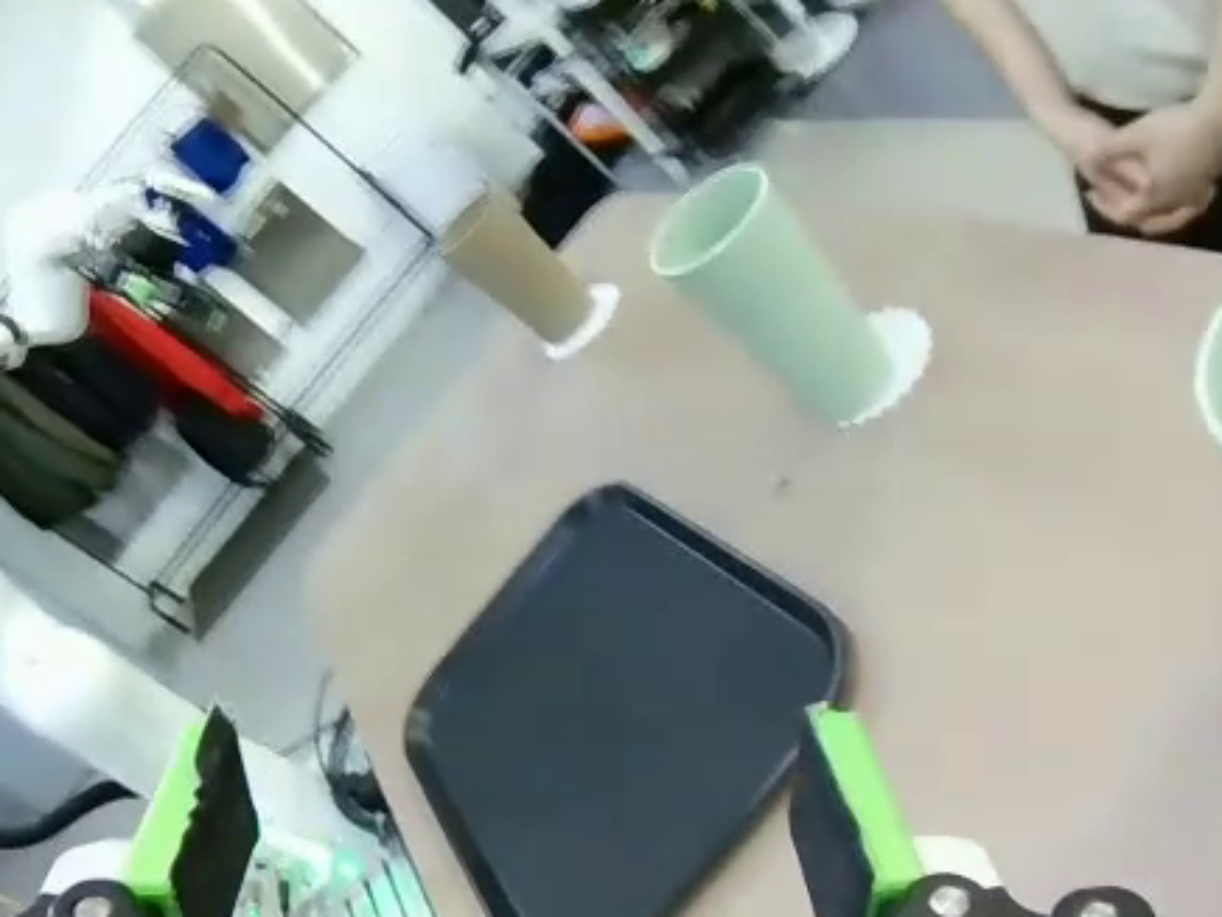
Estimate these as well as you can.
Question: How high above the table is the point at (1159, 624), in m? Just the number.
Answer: 0.00

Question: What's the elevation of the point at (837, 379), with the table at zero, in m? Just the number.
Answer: 0.04

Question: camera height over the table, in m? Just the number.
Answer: 0.40

